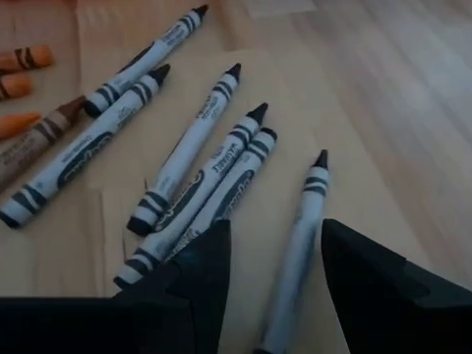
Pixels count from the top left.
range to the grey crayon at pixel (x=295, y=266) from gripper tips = 1.3 centimeters.
